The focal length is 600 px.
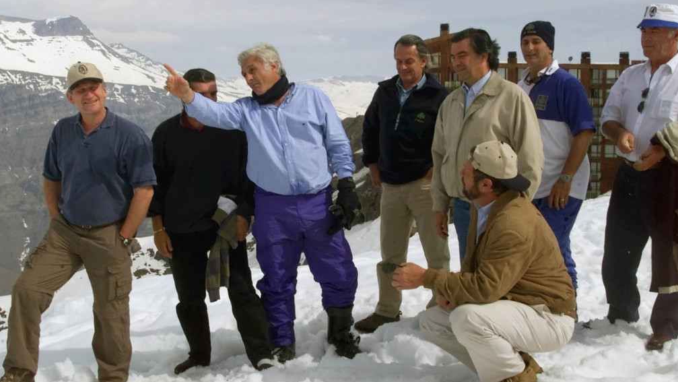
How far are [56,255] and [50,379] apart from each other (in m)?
1.06

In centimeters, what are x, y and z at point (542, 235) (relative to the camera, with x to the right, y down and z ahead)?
(128, 28, 380)

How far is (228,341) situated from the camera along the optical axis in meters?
5.90

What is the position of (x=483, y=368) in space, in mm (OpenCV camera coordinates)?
(930, 1142, 3866)

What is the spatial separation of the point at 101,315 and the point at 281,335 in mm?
1497

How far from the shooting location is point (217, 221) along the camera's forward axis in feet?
16.1

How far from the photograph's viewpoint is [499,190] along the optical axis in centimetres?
385

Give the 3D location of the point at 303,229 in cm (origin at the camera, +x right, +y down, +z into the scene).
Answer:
(-30, 32, 497)

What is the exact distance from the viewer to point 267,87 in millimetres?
4864

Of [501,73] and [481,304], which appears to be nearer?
[481,304]

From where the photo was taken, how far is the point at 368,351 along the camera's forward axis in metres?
5.24

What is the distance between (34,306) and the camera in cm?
438

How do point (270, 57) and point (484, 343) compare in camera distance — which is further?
point (270, 57)

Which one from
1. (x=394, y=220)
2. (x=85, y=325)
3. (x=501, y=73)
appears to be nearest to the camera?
(x=394, y=220)

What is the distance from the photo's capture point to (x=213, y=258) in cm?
496

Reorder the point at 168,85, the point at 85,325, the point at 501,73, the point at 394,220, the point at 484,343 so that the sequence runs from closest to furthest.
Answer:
the point at 484,343 → the point at 168,85 → the point at 394,220 → the point at 85,325 → the point at 501,73

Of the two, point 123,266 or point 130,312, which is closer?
point 123,266

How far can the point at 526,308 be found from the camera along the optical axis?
3.88m

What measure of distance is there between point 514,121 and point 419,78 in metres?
1.19

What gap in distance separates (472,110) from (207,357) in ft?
10.3

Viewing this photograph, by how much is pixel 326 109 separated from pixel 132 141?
1.58 metres

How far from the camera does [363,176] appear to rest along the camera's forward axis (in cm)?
5933

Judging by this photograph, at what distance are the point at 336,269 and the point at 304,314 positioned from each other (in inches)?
64.2
